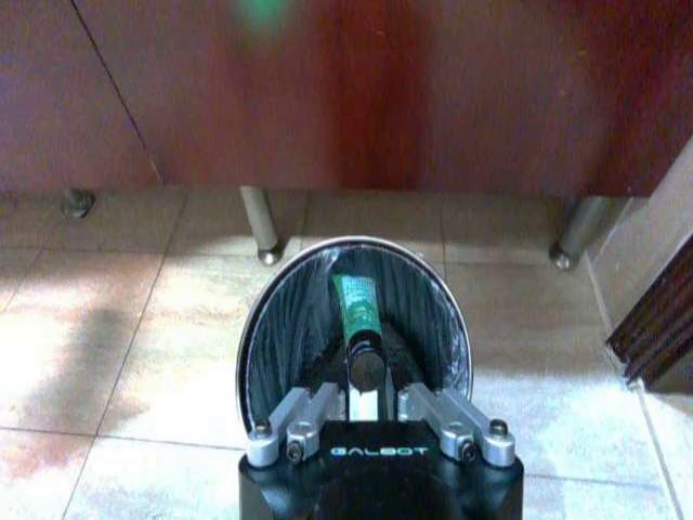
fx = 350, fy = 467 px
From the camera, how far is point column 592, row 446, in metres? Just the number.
0.591
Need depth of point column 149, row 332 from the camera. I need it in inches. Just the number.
29.4
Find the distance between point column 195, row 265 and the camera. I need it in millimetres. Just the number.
827
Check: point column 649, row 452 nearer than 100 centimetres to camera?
yes
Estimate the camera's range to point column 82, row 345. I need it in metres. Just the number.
0.740
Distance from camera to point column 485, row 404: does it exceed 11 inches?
yes
